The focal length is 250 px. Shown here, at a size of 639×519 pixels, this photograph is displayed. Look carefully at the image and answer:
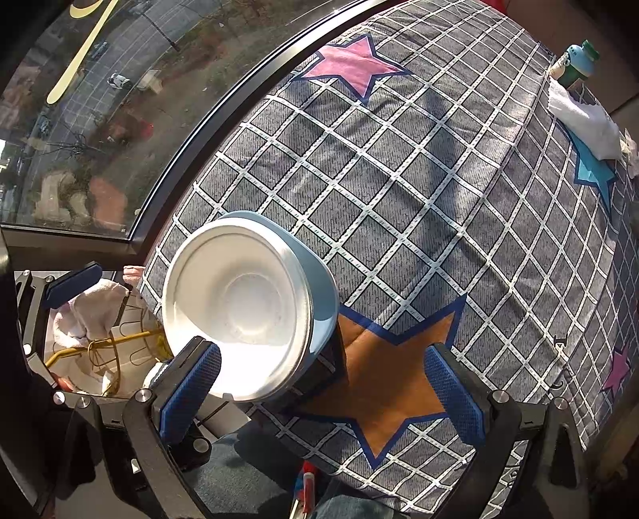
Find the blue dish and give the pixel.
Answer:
[319, 296]

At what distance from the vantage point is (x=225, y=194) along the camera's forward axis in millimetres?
209

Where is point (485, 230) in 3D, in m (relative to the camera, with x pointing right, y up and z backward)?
(0.140, 0.035, -0.175)

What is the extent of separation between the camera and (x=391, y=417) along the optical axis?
18.7 cm

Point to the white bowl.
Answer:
(239, 304)

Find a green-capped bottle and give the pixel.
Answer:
(579,64)

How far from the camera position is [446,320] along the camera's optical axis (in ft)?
0.596

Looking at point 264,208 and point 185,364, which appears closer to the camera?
point 185,364

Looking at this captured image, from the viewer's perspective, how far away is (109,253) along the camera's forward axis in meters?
0.539

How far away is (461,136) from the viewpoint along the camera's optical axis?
0.179 m

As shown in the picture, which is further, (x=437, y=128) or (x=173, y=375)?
(x=437, y=128)

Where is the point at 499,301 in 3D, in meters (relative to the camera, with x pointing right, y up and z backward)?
(0.154, -0.026, -0.173)

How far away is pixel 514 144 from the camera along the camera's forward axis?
0.536 feet

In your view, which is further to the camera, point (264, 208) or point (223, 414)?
point (223, 414)

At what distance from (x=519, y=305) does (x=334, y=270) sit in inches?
6.85

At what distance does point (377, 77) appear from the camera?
18.6cm

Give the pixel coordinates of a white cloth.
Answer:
[582, 119]

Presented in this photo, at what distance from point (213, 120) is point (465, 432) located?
1000mm

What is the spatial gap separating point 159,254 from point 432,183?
274 mm

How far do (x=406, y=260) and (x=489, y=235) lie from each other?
0.263 ft

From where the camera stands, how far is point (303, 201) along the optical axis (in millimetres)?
199
